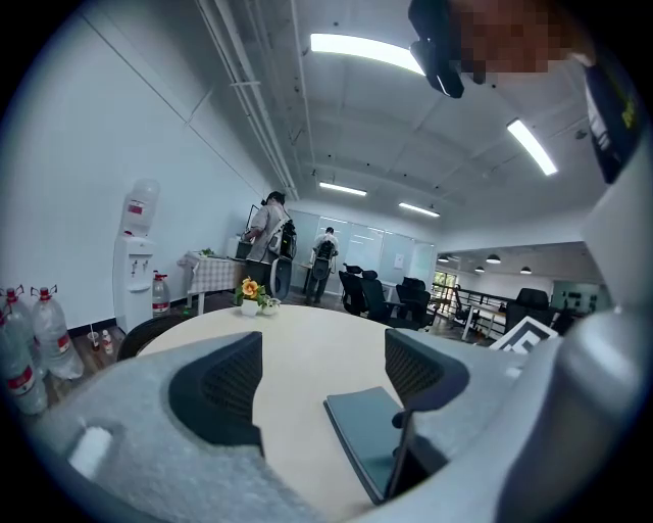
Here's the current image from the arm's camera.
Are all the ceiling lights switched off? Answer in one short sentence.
No, the ceiling lights are on.
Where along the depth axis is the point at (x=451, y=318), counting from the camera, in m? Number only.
3.61
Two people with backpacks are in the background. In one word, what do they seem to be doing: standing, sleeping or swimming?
standing
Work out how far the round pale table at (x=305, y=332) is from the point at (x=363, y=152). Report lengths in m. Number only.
4.05
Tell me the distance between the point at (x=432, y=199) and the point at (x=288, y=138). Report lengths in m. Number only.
4.49
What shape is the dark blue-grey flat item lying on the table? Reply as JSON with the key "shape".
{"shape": "rectangular"}
